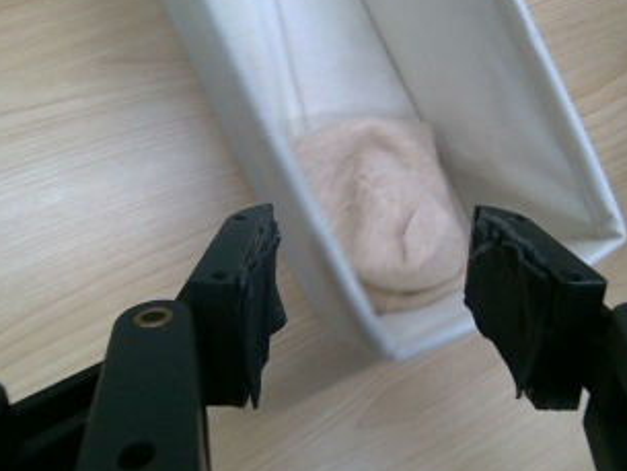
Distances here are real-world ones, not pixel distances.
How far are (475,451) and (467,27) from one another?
0.22 metres

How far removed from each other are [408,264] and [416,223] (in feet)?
0.06

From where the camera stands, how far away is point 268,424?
22.6 centimetres

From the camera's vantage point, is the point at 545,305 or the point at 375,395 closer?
the point at 545,305

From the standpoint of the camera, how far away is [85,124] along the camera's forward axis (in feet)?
0.73

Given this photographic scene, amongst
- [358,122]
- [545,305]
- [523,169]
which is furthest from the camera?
[358,122]

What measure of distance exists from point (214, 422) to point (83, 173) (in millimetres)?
137

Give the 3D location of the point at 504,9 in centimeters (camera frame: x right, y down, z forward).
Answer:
(7.2, -8.5, 16.4)

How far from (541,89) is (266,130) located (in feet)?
0.35

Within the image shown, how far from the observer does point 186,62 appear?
23.3 centimetres

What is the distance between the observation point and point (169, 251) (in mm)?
224

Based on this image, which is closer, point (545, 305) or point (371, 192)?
point (545, 305)

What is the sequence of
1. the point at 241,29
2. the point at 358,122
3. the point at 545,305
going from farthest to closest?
the point at 241,29, the point at 358,122, the point at 545,305

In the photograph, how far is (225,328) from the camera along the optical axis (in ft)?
0.25

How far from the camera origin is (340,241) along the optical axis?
190 mm

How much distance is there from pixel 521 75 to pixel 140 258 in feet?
0.61

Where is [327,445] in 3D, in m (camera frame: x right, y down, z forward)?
(0.008, 0.109, 0.231)

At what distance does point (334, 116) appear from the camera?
236 mm

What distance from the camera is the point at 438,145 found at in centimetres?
23.6

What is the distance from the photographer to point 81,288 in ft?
0.70

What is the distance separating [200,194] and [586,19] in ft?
0.91

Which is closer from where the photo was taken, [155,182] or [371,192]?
[371,192]

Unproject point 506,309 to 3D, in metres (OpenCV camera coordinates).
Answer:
(0.040, 0.015, 0.091)
